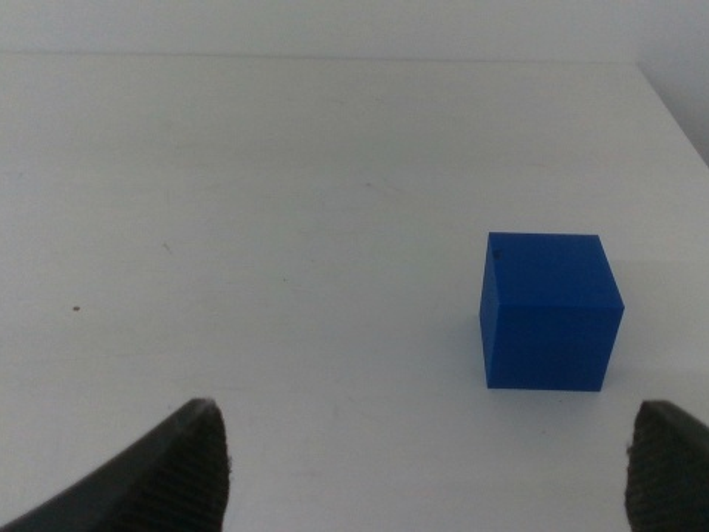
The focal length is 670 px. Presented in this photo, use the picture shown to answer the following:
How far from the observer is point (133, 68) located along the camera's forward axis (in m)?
0.585

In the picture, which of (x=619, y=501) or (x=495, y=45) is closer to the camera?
(x=619, y=501)

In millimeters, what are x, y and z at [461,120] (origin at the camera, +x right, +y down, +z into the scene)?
(83, -113, 513)

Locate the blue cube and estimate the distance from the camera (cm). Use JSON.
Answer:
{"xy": [551, 309], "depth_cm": 26.7}

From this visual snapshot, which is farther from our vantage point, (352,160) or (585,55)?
(585,55)

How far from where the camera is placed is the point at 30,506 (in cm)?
26.4

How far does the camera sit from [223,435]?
117mm

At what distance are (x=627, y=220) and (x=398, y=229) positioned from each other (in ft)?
0.468

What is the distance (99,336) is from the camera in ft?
1.098

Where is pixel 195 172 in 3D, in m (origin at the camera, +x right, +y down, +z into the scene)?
(-0.105, -0.062, 0.452)

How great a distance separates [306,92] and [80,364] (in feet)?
1.019

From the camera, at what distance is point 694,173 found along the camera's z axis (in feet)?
1.481

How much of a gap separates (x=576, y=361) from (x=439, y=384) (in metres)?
0.062

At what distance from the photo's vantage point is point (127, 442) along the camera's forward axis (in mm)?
286

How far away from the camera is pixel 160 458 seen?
0.303 feet

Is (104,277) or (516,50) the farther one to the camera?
(516,50)

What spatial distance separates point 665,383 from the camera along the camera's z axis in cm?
30.4

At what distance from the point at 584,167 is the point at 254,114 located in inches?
9.78
